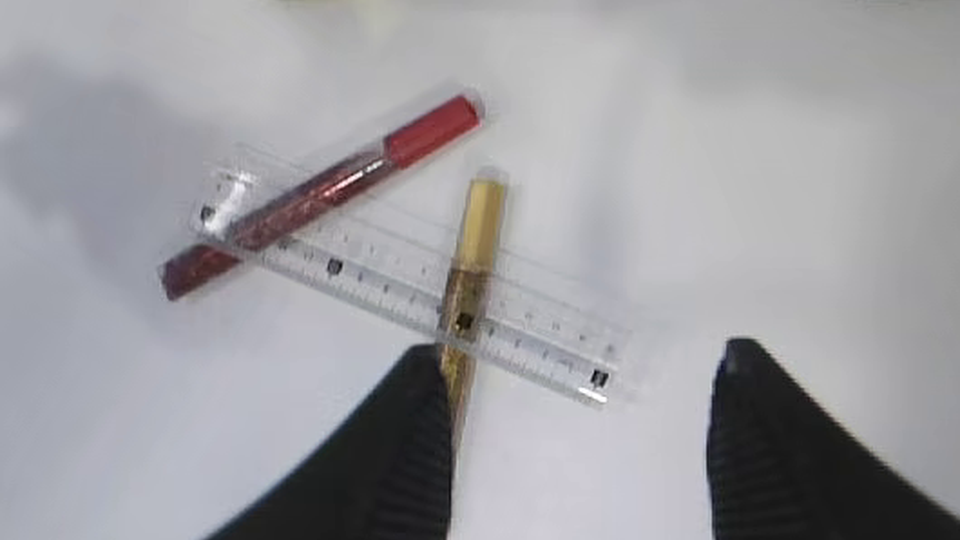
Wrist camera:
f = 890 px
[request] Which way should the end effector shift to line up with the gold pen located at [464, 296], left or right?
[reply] Left
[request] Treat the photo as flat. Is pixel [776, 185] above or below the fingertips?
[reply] Above
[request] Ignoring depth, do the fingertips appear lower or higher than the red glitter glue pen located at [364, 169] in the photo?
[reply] Lower
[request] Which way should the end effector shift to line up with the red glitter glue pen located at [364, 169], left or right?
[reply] Left
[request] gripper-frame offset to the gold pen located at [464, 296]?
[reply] Left: 3.6 centimetres, down: 9.2 centimetres, forward: 16.7 centimetres
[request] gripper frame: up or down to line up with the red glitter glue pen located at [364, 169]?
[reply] Down
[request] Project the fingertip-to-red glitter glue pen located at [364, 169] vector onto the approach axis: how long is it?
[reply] 19.1 centimetres
